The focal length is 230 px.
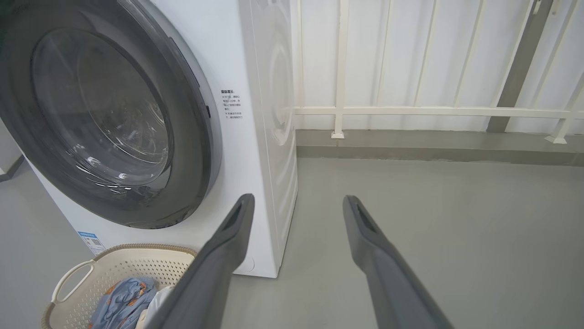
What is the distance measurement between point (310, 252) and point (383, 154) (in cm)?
67.8

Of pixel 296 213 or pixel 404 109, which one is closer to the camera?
pixel 296 213

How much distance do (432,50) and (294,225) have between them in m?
0.992

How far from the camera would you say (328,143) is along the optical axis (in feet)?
3.825

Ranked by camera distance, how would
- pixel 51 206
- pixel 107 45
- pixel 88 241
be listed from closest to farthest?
pixel 107 45
pixel 88 241
pixel 51 206

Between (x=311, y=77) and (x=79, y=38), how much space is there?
923 millimetres

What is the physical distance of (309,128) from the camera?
1.305 metres

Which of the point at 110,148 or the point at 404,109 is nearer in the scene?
the point at 110,148

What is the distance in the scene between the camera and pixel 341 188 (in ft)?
3.102

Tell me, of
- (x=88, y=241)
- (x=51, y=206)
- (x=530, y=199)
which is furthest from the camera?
(x=51, y=206)

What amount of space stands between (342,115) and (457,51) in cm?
58.8

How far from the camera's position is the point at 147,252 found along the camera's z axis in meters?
0.563

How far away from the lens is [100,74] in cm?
41.2

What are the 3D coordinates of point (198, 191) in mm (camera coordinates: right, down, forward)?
(-164, 51, 406)

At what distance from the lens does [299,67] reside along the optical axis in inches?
42.89

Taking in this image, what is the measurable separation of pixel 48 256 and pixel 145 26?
886 millimetres

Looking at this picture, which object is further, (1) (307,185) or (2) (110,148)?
(1) (307,185)

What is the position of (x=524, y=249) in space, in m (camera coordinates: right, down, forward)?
(0.671, 0.247, 0.614)

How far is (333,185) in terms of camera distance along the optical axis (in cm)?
96.2

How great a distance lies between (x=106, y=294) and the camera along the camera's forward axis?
51.7 cm

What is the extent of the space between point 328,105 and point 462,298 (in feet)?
3.073

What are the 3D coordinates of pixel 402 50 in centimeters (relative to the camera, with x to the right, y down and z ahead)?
(51.4, -51.7, 102.7)

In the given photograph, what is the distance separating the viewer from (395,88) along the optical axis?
3.641 ft
